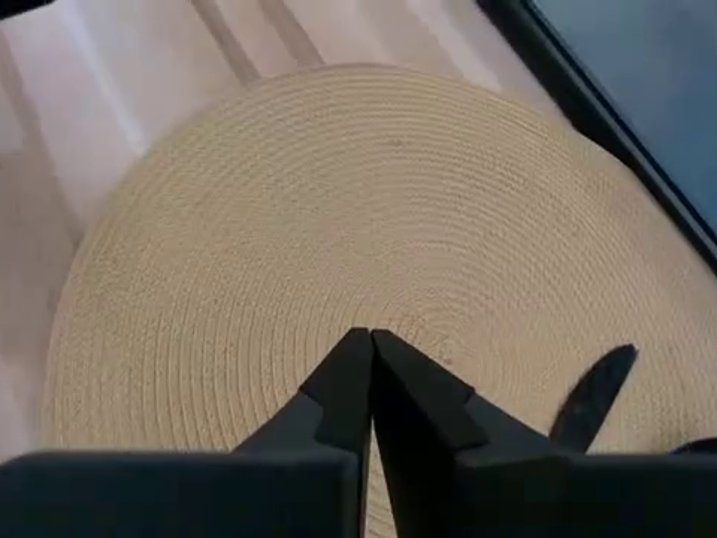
### From where this photo was taken, how far away is the spot at pixel <230, 130>?
A: 383 millimeters B: 248 millimeters C: 592 millimeters D: 915 millimeters
B

### Which is nearer to us in this shot, the spot at pixel <510, 296> or the spot at pixel <472, 72>?
A: the spot at pixel <510, 296> B: the spot at pixel <472, 72>
A

### What is the direct line distance between the spot at pixel <230, 130> and the spot at pixel <459, 47>?
A: 286 millimeters B: 85 millimeters C: 156 millimeters D: 47 millimeters
C

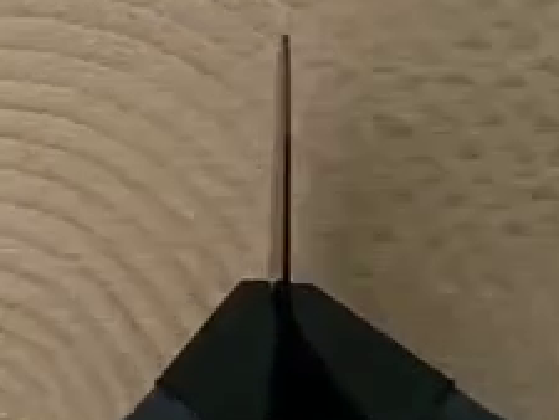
### From where this photo was taken, how far away is the spot at pixel <40, 88>?
A: 132 millimeters B: 204 millimeters
A

### Which is nearer to us in this shot, the spot at pixel <361, 406> or the spot at pixel <508, 242>?
A: the spot at pixel <361, 406> B: the spot at pixel <508, 242>
A

### What is the direct line distance between the spot at pixel <463, 63> and the spot at pixel <40, 88>?
A: 68 millimeters B: 44 millimeters
A

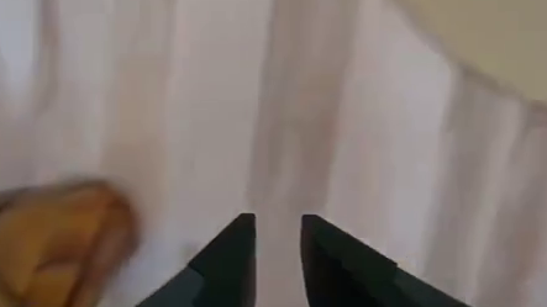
### From where this photo was taken, how far away is the spot at pixel <296, 78>?
A: 114 millimeters B: 381 millimeters C: 698 millimeters D: 208 millimeters
D

### What is the direct line distance between the spot at pixel <296, 78> and the spot at pixel <104, 58>?
A: 206 millimeters B: 106 millimeters
B

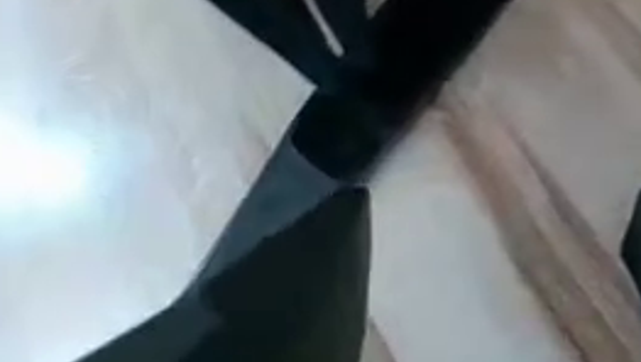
### From where this photo was taken, how far away is the spot at pixel <314, 64>?
A: 201 millimeters B: 308 millimeters C: 132 millimeters D: 471 millimeters
C

### What is the direct line distance between the spot at pixel <617, 280> and the spot at pixel <157, 28>?
A: 490 millimeters B: 239 millimeters C: 117 millimeters D: 57 millimeters
C

